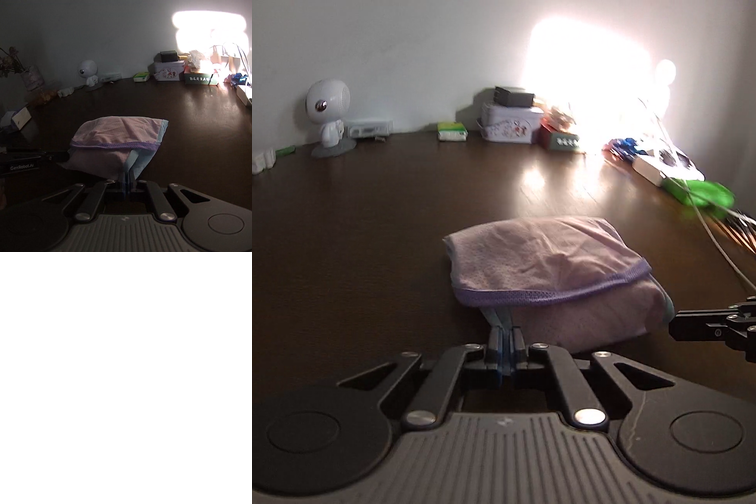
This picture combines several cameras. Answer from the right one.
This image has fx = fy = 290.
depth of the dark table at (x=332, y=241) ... 24.3 cm.
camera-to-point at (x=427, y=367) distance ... 8.8 cm.
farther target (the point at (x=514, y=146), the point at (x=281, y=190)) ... The point at (x=514, y=146).
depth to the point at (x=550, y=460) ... 4.5 cm.
